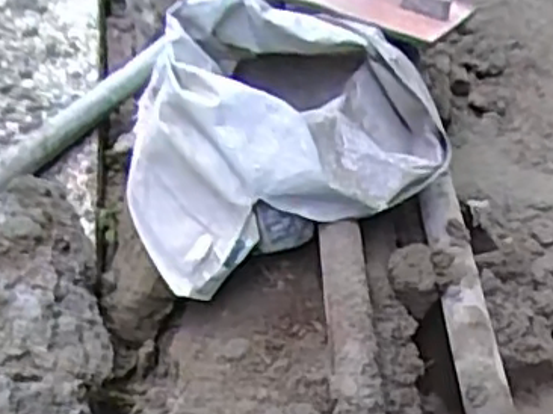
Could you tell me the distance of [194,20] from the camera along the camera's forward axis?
1.046 metres

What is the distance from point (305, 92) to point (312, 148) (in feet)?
0.732

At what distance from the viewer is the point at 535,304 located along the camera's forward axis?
102.3 cm

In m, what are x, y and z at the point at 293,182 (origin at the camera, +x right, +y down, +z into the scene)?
(0.020, -0.028, 0.942)

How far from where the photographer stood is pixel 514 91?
150.2 centimetres

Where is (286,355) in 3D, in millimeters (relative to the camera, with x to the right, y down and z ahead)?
(12, 176, 988)

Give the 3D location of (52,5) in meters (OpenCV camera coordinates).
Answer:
(-0.446, -0.401, 1.725)

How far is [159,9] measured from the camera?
1.734 metres

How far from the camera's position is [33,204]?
3.570 ft

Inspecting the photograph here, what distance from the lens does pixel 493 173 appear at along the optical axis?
136.5 cm

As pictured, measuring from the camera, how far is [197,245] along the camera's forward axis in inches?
40.45

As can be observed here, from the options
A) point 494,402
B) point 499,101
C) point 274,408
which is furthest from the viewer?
point 499,101

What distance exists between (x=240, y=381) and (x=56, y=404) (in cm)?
26.0

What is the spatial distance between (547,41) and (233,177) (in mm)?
879

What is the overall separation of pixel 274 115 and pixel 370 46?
169mm

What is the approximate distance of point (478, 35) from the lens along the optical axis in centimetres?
155.4

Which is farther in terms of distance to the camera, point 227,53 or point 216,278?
point 227,53

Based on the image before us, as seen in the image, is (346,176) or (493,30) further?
(493,30)

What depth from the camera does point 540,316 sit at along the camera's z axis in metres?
1.016

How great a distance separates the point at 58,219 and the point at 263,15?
14.54 inches

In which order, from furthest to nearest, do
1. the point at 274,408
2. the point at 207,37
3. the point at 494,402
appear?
1. the point at 207,37
2. the point at 274,408
3. the point at 494,402

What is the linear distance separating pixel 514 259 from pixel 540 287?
0.157 feet

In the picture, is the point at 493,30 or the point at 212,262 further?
the point at 493,30
